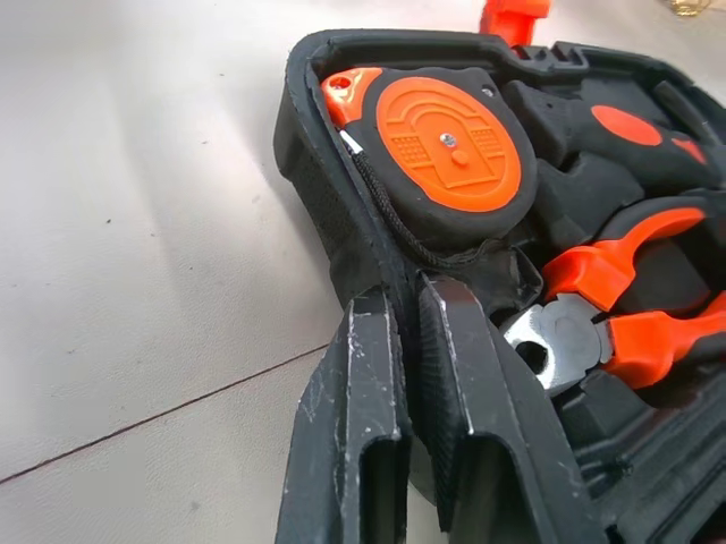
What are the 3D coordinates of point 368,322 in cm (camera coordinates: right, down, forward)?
(0.1, 0.9, 7.7)

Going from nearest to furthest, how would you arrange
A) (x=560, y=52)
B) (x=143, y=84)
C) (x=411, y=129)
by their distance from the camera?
(x=411, y=129) < (x=143, y=84) < (x=560, y=52)

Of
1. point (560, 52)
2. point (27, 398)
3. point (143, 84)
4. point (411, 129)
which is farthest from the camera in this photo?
point (560, 52)

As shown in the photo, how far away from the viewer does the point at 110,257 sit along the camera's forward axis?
111mm

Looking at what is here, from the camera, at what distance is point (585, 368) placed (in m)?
0.109

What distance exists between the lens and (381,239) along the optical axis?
0.098m

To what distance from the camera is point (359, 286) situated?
105 mm

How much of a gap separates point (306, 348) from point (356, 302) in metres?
0.032

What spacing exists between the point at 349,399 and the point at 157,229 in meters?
0.082

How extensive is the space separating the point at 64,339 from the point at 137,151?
5.6 centimetres

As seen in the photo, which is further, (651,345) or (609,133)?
(609,133)

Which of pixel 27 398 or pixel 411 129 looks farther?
pixel 411 129

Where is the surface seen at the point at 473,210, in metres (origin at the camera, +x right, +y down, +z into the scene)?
(0.026, -0.015, 0.108)

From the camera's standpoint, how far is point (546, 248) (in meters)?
0.130

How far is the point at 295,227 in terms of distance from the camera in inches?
4.96

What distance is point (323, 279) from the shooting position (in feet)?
0.396

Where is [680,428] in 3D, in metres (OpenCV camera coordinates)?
(0.075, 0.038, 0.106)

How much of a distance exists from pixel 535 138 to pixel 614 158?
31 mm

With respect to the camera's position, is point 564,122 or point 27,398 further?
point 564,122

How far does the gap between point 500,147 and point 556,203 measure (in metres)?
0.025

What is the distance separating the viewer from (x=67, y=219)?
0.112 meters

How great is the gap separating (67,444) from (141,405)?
0.015 meters

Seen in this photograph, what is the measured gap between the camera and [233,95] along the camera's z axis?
144 millimetres
